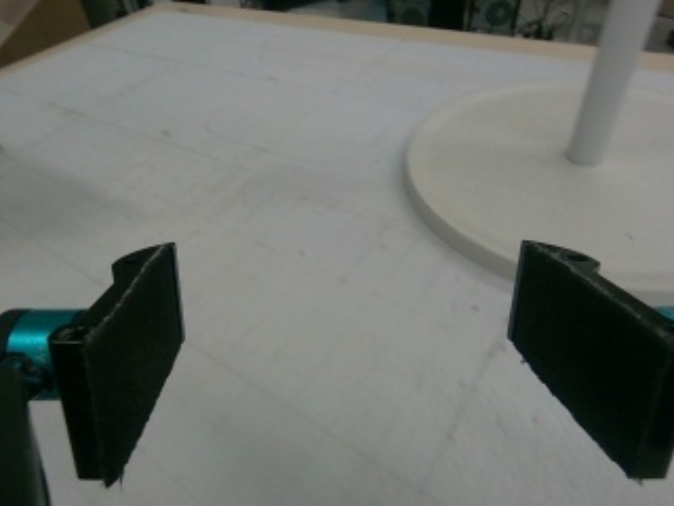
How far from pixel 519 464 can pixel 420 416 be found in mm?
37

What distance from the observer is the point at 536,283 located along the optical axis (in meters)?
0.10

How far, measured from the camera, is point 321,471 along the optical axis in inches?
6.64

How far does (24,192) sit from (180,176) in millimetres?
119

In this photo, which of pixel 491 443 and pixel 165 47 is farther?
pixel 165 47

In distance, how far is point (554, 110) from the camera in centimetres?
32.2

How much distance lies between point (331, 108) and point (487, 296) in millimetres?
217

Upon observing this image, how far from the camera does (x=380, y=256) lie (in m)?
0.25

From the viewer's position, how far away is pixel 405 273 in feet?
0.78

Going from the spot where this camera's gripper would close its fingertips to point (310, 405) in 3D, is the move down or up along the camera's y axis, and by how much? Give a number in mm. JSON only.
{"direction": "down", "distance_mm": 56}

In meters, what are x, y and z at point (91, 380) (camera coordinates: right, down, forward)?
(-0.035, 0.018, 0.063)

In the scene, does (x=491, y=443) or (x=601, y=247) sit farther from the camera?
(x=601, y=247)

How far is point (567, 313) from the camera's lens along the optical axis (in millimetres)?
88

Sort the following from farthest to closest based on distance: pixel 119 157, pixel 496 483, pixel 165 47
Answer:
pixel 165 47
pixel 119 157
pixel 496 483

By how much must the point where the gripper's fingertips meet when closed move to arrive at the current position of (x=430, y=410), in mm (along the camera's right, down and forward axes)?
(37, 56, 71)

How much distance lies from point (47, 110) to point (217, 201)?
0.854 feet

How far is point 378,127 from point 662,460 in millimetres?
301

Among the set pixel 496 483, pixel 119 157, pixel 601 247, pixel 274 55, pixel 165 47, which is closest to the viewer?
pixel 496 483

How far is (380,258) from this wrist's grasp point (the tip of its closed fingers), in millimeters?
136

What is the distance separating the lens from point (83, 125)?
39.0cm

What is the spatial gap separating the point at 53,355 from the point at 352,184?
247 mm

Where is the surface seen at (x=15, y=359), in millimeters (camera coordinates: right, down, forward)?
(-51, 17, 69)

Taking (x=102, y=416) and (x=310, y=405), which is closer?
(x=102, y=416)

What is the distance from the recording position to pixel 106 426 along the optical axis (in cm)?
6.7

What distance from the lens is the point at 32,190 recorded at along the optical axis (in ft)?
1.04

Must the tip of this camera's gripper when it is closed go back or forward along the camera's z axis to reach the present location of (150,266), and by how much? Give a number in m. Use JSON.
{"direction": "back", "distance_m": 0.026}

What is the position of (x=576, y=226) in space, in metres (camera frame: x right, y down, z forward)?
(0.119, -0.013, 0.239)
